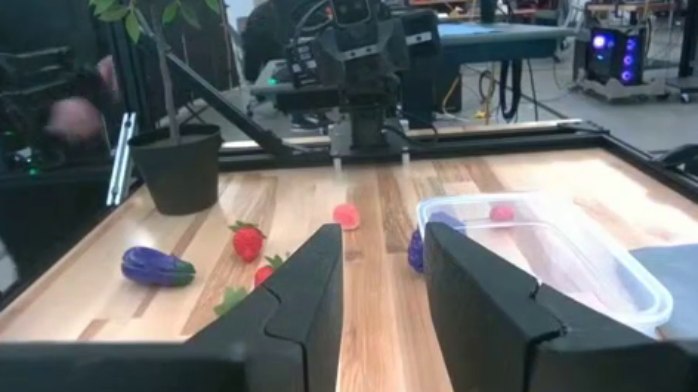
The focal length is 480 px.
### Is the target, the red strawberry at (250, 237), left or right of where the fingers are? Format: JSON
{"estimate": "left"}

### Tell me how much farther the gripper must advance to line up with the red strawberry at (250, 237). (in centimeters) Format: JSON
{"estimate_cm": 34.1}

